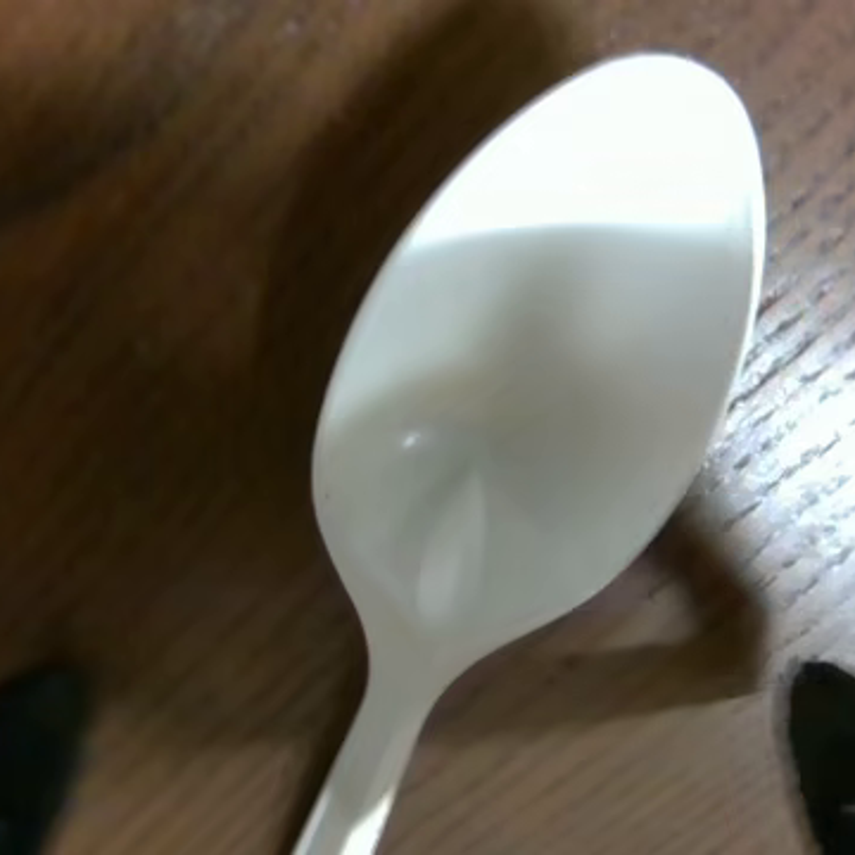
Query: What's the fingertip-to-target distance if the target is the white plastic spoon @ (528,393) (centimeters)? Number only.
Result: 4.2
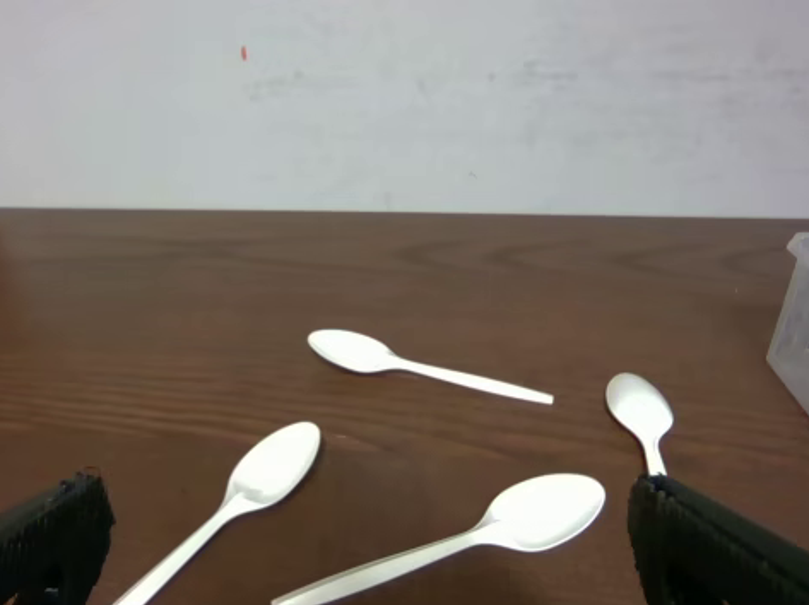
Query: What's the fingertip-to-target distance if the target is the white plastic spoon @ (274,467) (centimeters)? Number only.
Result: 22.0
